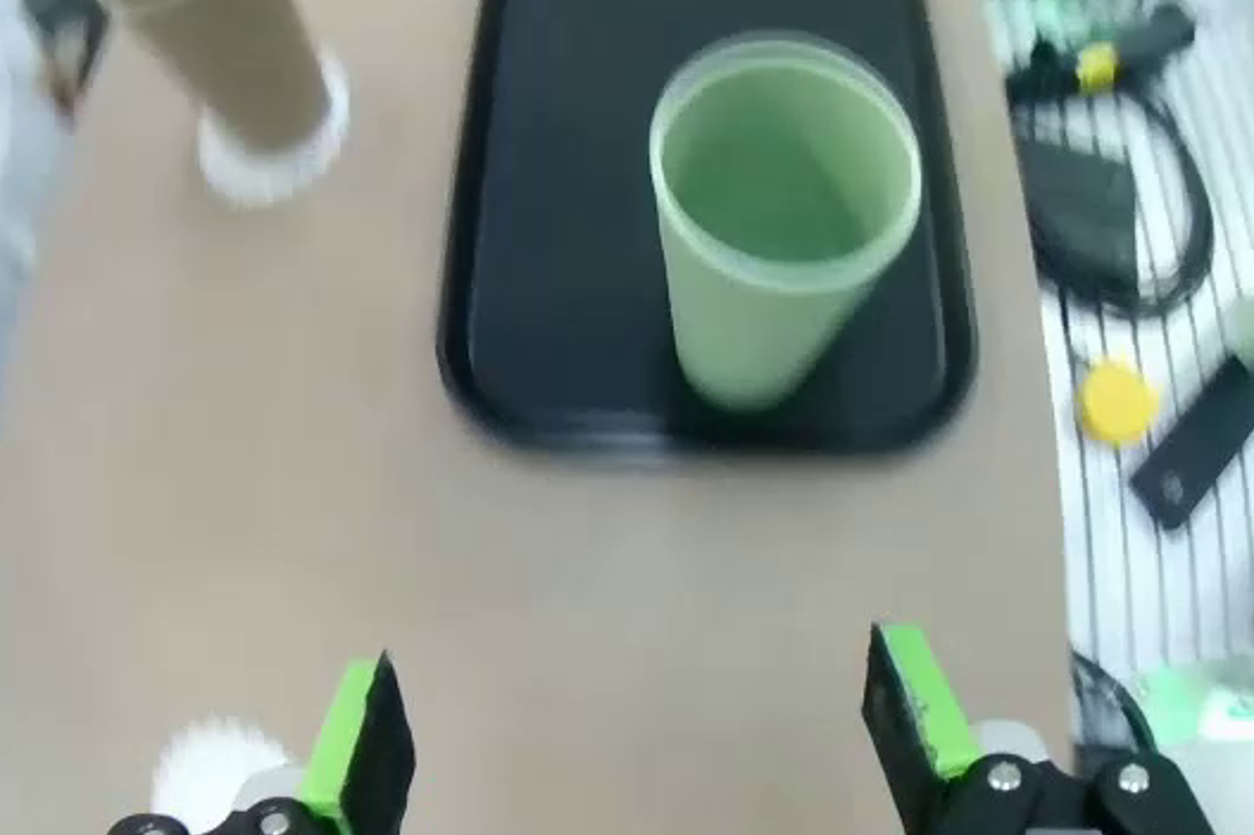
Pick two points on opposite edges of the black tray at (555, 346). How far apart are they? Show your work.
Physical size ~ 26.3 cm
Opposite edges: (455, 178), (954, 184)
Apparent size = sqrt((954 - 455)**2 + (184 - 178)**2) = 499 px
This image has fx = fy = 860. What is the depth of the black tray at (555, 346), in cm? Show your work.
Distance from the camera = focal length * physical size / apparent size = 860 * 26.3 / 499 = 45.3 cm
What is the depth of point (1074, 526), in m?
0.534
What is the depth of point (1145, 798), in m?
0.087
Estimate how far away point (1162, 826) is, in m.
0.081
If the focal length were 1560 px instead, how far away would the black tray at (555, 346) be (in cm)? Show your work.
Distance from the camera = focal length * physical size / apparent size = 1560 * 26.3 / 499 = 82.2 cm
